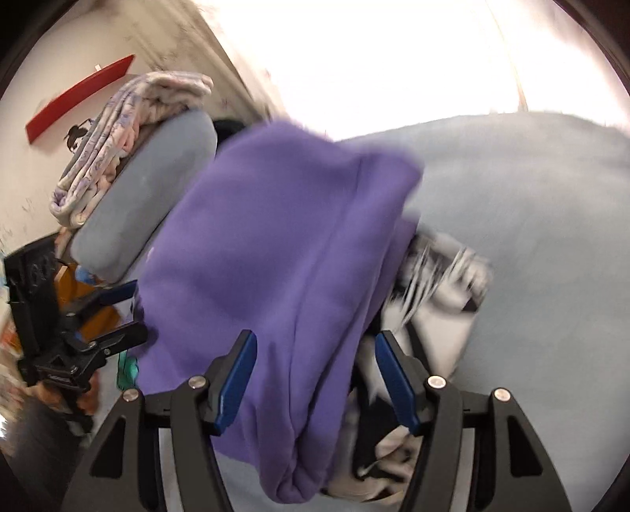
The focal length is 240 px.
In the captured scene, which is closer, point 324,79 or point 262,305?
point 262,305

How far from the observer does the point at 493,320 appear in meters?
0.225

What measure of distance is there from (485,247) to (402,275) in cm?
20.2

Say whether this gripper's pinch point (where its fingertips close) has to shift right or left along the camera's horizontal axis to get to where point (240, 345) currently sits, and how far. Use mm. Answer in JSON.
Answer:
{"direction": "left", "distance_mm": 34}

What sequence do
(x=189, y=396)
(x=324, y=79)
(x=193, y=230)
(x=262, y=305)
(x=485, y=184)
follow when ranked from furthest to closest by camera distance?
(x=324, y=79)
(x=485, y=184)
(x=193, y=230)
(x=262, y=305)
(x=189, y=396)

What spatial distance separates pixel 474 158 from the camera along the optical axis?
0.409 meters

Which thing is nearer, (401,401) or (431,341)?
(401,401)

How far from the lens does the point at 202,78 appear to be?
49.1cm

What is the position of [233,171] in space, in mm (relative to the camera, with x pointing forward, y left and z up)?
(185, 70, 84)

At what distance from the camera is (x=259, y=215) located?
6.68 inches

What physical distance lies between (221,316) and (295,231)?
0.077m

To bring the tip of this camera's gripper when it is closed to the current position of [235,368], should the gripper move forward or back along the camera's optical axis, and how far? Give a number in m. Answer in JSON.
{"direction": "back", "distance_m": 0.046}

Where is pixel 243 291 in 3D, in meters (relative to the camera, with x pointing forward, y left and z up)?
(0.153, 0.048, -0.014)

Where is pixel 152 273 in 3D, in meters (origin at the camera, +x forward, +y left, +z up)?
(0.160, 0.131, -0.003)

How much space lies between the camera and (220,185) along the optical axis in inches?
7.18

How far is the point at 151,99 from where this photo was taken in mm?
441

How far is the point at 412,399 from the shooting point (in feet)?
0.218

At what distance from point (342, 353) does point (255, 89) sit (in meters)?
1.102

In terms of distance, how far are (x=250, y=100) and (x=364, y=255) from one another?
1.102 metres

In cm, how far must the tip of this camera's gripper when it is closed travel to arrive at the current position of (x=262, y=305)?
4.2

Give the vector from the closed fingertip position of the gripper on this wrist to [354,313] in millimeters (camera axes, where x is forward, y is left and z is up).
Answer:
(4, -21, 12)

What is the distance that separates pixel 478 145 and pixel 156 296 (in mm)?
673

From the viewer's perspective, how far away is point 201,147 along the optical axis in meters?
0.599

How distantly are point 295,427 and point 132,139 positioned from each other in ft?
2.532

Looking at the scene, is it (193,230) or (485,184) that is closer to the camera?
(193,230)

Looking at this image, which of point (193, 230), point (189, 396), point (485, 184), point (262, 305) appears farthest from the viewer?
point (485, 184)

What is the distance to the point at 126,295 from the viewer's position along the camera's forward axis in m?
0.191
